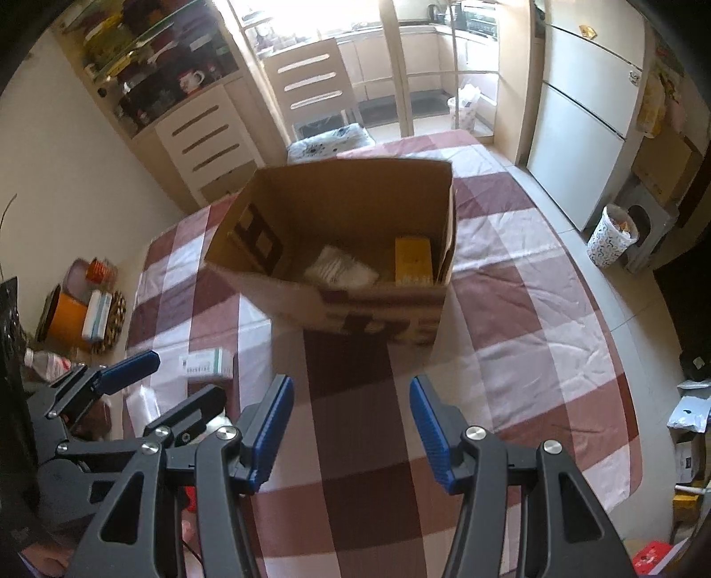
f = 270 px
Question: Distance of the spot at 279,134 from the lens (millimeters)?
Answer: 1039 mm

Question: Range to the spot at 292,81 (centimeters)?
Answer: 91.6 cm

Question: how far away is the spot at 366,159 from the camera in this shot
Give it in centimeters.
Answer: 25.2 cm

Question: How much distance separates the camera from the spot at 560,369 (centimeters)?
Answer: 27.0 cm

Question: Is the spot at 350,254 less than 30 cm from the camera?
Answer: no

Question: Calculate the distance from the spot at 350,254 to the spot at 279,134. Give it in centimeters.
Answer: 101.9 cm

